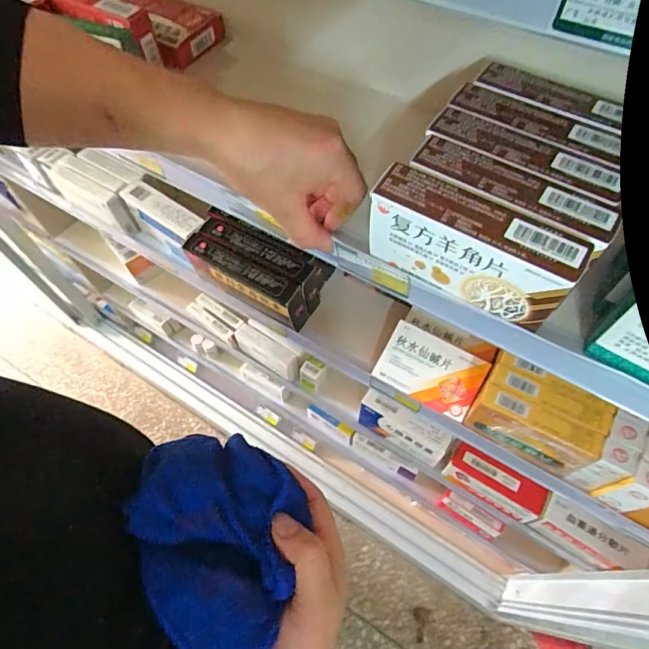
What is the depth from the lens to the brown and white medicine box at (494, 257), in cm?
31.1
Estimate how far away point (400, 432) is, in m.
0.677
